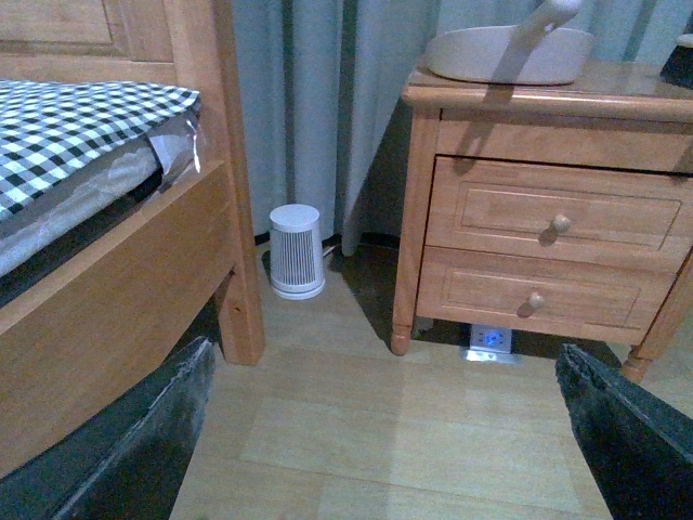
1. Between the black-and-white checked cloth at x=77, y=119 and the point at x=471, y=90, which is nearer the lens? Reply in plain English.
Comparing the point at x=471, y=90 and the black-and-white checked cloth at x=77, y=119, the smaller distance from the camera belongs to the black-and-white checked cloth at x=77, y=119.
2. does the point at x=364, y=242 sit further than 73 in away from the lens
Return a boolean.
False
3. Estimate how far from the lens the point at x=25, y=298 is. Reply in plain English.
From the viewpoint of this photo, the point at x=25, y=298 is 0.281 m away.
